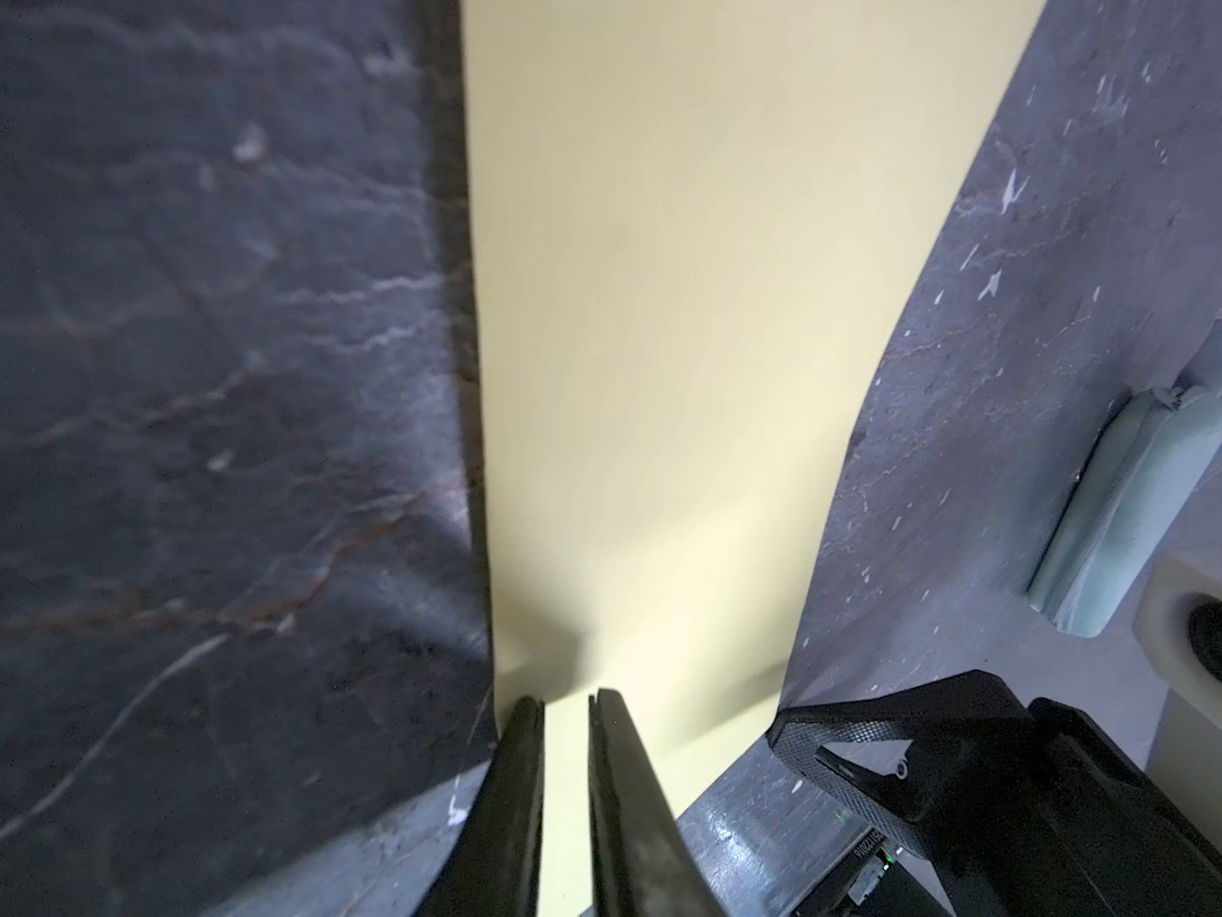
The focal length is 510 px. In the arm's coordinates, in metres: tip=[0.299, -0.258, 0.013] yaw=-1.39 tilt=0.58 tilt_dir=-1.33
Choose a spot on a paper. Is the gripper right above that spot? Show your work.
Paper: pixel (722, 157)
Going straight down, the gripper lands at: (548, 713)
Gap right in the image ≈ 0.025 m
Gap up in the image ≈ 0.088 m
Image right, in the arm's axes = (cos(yaw), sin(yaw)) = (cos(-1.39), sin(-1.39)) = (0.180, -0.984)
Image up, in the arm's axes = (-sin(yaw), cos(yaw)) = (0.984, 0.180)
Move = gap right × image right + gap up × image up = 0.025 × (0.180, -0.984) + 0.088 × (0.984, 0.180) = (0.091, -0.009) m
Goal = tip + move = (0.299, -0.258) + (0.091, -0.009) = (0.390, -0.267) m
Distance to move = √(0.091² + (-0.009)²) = 0.091 m
Lined up (within 0.02 m)? 0.091 ≥ 0.02, so no
